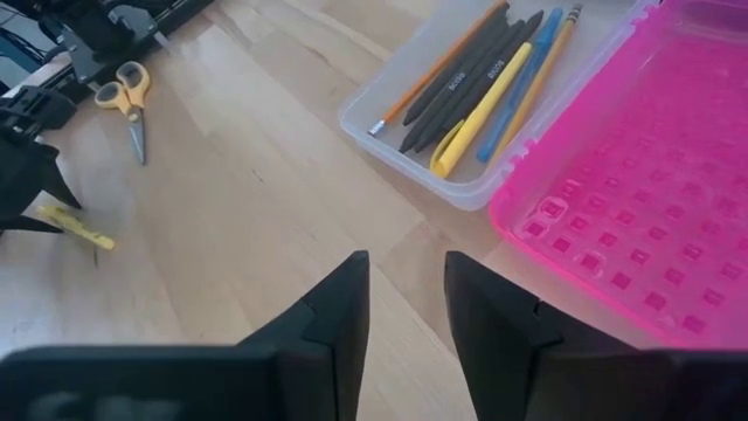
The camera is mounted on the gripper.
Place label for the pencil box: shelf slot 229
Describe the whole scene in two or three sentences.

A light wooden surface holds a clear plastic box of pens, pencils and markers, with a bright pink textured plastic piece beside it. On the left, a second black gripper is at a yellow object, near a pair of scissors with yellow-orange handles. The dark jaws of the camera's own gripper are open at the bottom of the view.

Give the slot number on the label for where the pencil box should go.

Slot 229

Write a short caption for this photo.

Robot grippers work above a wooden table with a pencil box and scissors.

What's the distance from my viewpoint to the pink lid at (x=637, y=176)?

22.2 cm

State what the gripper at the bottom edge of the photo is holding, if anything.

It isn't holding anything; its jaws are open and empty.

